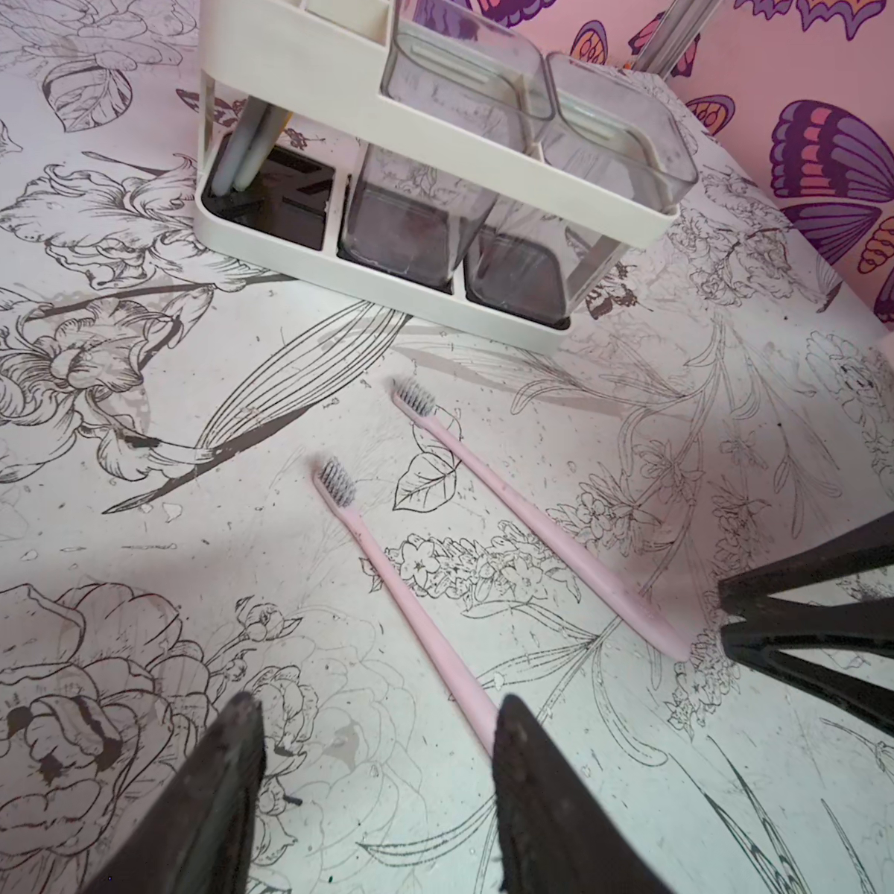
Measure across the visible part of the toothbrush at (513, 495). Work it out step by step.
Actual size ≈ 18.9 cm
Edges: (395, 383), (687, 659)
Size in the image = √((687 - 395)² + (659 - 383)²) = 402 px
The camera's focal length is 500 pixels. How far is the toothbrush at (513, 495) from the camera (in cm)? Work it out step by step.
Distance from the camera = focal length · actual size / size in the image = 500 · 18.9 / 402 = 23.5 cm
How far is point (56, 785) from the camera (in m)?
0.148
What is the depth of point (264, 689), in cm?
17.7
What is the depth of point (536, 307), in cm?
29.6
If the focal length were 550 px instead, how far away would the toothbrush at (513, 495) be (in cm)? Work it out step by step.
Distance from the camera = focal length · actual size / size in the image = 550 · 18.9 / 402 = 25.9 cm
